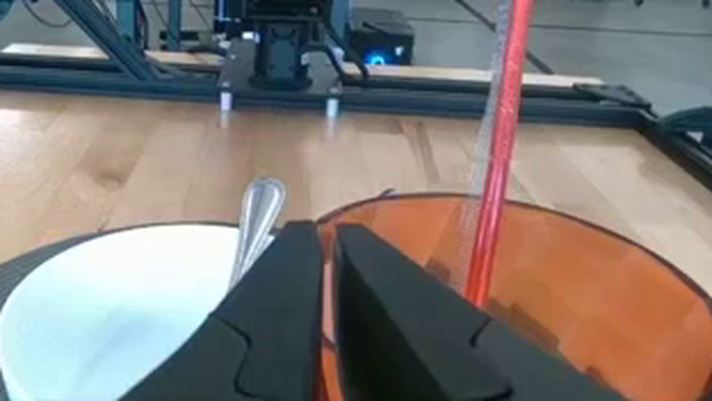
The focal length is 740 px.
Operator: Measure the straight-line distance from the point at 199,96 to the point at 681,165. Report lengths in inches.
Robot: 18.9in.
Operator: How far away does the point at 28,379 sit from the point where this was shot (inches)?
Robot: 11.4in.
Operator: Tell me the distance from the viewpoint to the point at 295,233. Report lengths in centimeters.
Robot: 9.9cm.
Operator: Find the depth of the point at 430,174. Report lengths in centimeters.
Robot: 66.7cm.
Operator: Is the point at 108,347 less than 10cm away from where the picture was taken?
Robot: No.
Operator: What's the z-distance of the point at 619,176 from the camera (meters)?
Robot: 0.724m.
